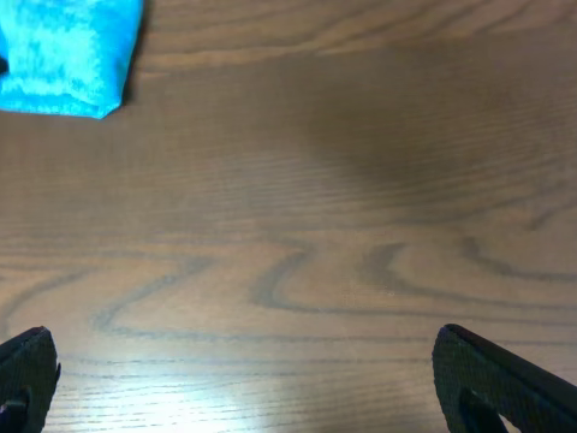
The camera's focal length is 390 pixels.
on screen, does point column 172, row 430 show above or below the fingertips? below
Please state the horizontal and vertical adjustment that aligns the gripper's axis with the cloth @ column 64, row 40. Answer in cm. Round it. left: 16, then up: 7
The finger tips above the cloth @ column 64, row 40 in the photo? no
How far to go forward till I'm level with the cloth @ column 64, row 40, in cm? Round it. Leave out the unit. 31
